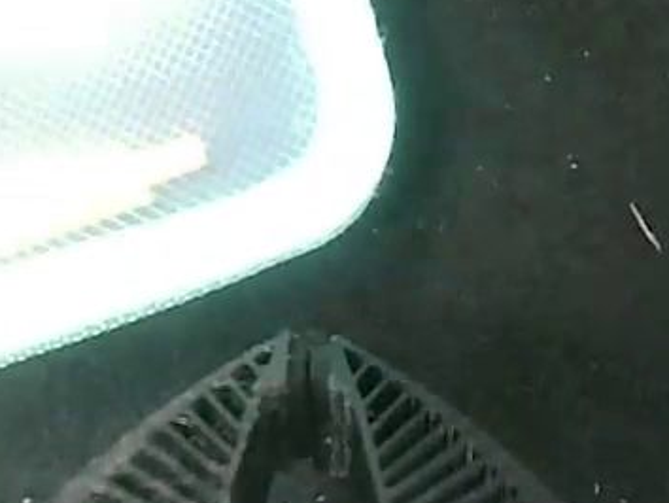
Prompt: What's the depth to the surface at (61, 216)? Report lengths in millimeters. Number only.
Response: 150

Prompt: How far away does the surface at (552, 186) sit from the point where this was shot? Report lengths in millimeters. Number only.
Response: 149

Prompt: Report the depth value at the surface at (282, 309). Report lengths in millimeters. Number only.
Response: 149

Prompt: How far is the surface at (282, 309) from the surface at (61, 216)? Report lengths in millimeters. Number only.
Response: 41

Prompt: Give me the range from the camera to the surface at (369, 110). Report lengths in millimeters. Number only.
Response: 143

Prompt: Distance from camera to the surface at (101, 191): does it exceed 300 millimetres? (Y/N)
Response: N.

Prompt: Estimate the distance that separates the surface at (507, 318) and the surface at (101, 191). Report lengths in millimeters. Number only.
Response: 74

